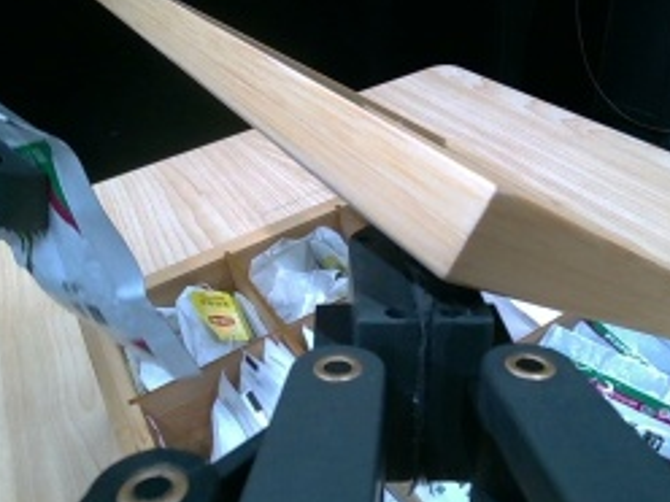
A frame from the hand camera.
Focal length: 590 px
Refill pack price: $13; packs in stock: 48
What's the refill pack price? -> The refill pack price is $13.
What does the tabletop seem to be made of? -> Light wood or wood-look laminate.
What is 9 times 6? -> 9 times 6 is 54.
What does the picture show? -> A black gripper is at the raised lid of a divided container filled with small packets, while a packet is held up at the left.
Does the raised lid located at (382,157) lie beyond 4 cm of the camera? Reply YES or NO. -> YES
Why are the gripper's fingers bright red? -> The gripper's fingers aren't red; they are black.
